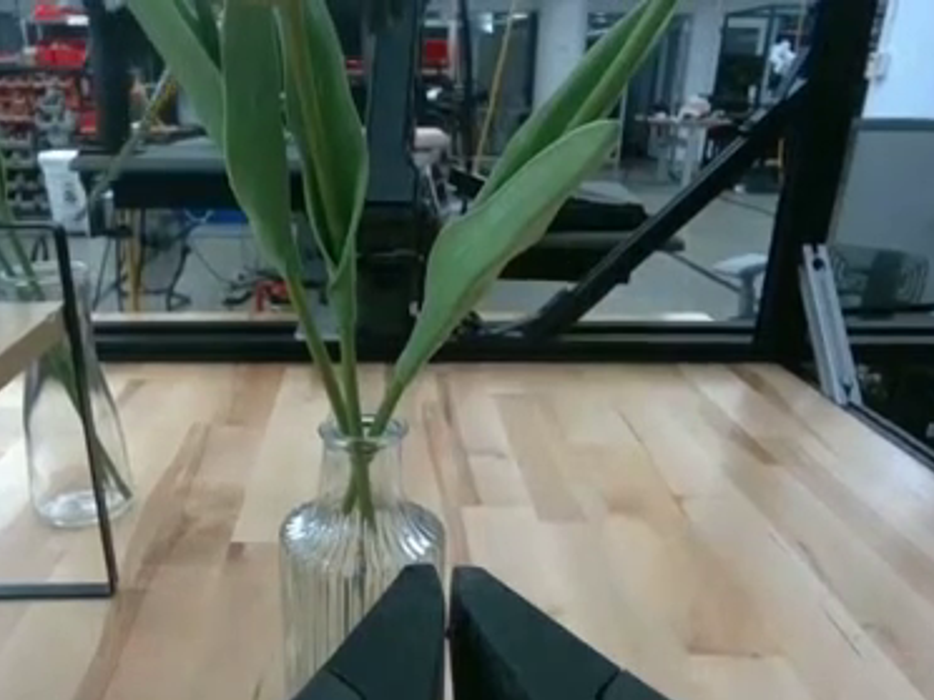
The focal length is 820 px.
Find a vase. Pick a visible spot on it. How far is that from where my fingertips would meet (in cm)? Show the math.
Where the fingertips would meet: pixel (449, 600), depth: about 11.0 cm
Vase: pixel (347, 540), depth: about 26.0 cm
Ahead = object depth - fingertip depth = 26.0 - 11.0 = 15.0 cm
Right of the fingertips: about -1.8 cm
Down from the fingertips: about 0.7 cm
Total distance = sqrt(ahead^2 + right^2 + down^2) = sqrt(15.0^2 + (-1.8)^2 + 0.7^2) = 15.1 cm
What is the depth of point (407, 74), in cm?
65.6
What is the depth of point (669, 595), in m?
0.388
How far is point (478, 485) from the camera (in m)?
0.489
